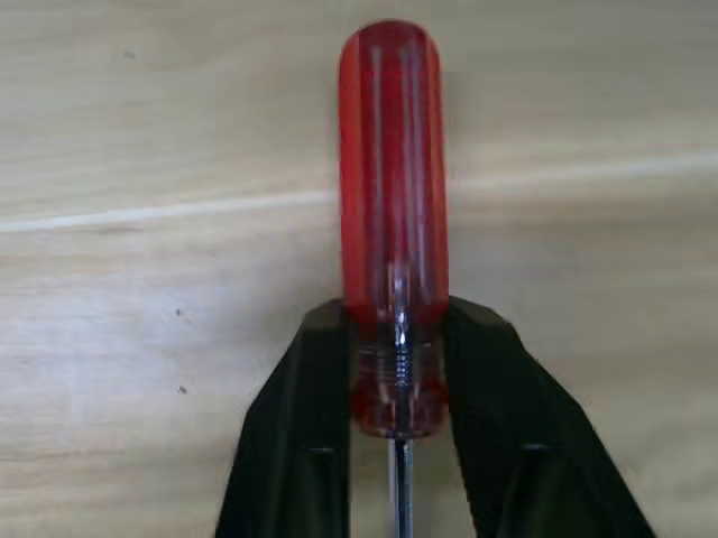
The Euclidean distance from the screwdriver at 393,168 to the spot at 572,239 measures 5cm.
From the viewpoint of this photo, the screwdriver at 393,168 is 9cm away.
The real-world distance between the spot at 130,314 and the spot at 134,516 is approximately 5cm.
The estimated distance from the spot at 607,242 to the spot at 306,110 is 8cm.
Measured from the camera, the spot at 572,239 is 11cm away.
The camera sees the spot at 607,242 at a depth of 11cm.
Along the camera's viewing axis, the spot at 202,108 is 11cm out.
The spot at 306,110 has a depth from the camera of 11cm.
